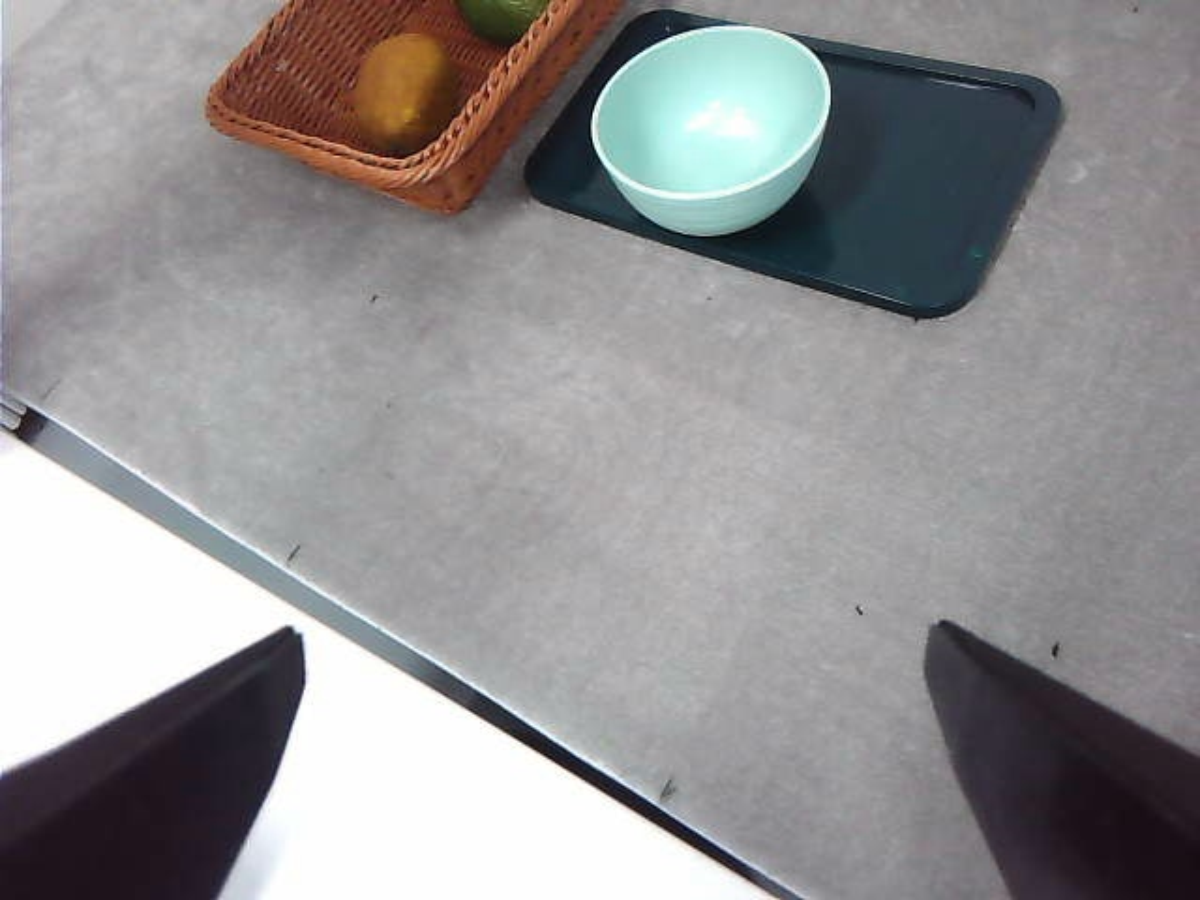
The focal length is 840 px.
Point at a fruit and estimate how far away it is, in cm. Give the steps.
Pixel: (405, 92)
Endpoints: (353, 94), (456, 94)
Apparent size = 456 - 353 = 103 px
Real size ≈ 6.0 cm
Distance = focal length * real size / apparent size = 840 * 6.0 / 103 = 48.9 cm
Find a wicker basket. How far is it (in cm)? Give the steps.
Pixel: (282, 98)
Endpoints: (207, 105), (537, 105)
Apparent size = 537 - 207 = 330 px
Real size ≈ 19.7 cm
Distance = focal length * real size / apparent size = 840 * 19.7 / 330 = 50.1 cm
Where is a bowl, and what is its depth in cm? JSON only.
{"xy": [709, 120], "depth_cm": 47.2}
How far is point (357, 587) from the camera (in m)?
0.407
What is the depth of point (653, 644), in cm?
36.5
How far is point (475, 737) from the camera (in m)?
0.364
